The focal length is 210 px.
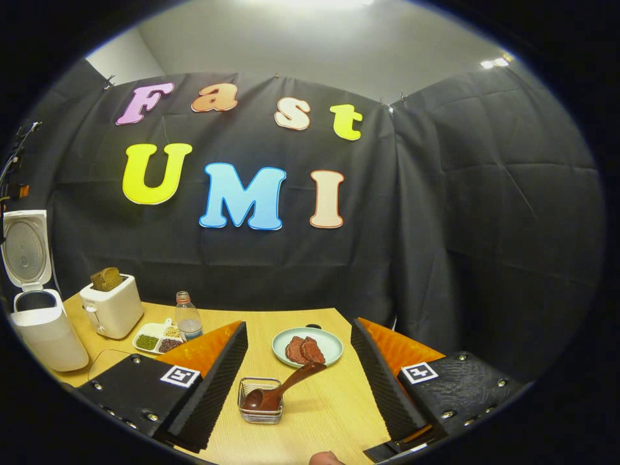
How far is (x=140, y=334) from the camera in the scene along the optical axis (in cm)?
37.9

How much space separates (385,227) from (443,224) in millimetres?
288

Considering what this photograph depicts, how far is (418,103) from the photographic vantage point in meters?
0.900

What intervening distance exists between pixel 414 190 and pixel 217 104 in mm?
1089

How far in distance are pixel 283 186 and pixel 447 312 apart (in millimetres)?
930

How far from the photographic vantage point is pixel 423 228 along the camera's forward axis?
86.5cm

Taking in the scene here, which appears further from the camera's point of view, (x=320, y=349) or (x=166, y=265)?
(x=166, y=265)

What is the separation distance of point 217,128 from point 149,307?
0.910m

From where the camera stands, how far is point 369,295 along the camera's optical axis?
907mm

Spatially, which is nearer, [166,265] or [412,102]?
[166,265]

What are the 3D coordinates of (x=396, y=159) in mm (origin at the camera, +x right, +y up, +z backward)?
(483, 459, -1023)

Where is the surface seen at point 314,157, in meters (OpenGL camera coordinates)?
(0.026, 0.393, -0.918)

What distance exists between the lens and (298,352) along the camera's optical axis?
459 millimetres

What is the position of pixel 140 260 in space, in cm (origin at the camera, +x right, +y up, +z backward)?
(-71.9, -13.4, -66.3)

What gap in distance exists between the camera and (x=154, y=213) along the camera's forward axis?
688 mm

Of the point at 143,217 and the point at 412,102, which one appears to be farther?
the point at 412,102

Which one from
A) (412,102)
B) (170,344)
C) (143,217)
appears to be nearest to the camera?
(170,344)

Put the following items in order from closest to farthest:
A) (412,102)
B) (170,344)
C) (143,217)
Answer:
(170,344)
(143,217)
(412,102)

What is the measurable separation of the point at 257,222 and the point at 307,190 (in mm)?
269

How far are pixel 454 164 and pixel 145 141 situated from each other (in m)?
1.416

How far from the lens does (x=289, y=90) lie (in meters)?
0.892

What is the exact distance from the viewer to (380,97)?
1115mm

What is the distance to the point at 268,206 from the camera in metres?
0.850
